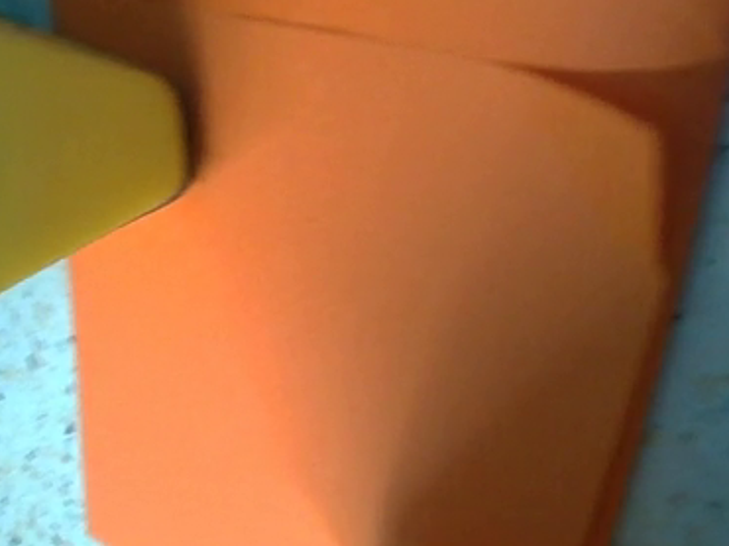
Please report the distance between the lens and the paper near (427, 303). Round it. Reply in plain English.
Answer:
About 9 cm.
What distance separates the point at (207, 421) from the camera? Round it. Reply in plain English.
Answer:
It's about 12 cm away.
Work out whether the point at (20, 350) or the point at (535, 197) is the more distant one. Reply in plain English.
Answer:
I'd go with the point at (20, 350).
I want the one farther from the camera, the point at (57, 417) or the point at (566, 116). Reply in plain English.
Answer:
The point at (57, 417) is the more distant one.
